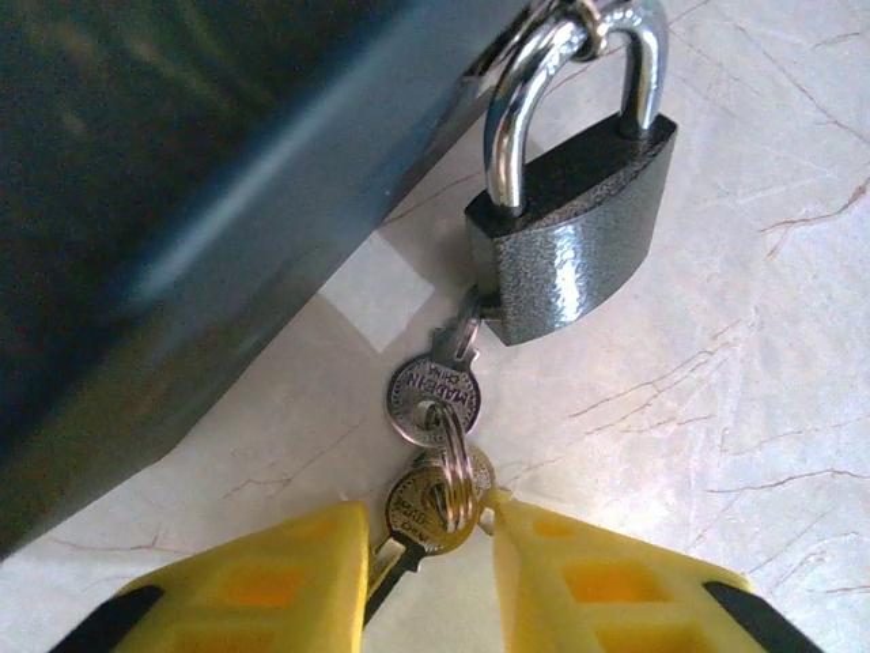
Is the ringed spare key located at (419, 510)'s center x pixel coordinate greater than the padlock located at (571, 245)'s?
no

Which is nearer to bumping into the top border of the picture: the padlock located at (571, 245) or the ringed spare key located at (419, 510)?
the padlock

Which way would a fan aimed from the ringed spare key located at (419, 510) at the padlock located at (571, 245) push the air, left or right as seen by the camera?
right

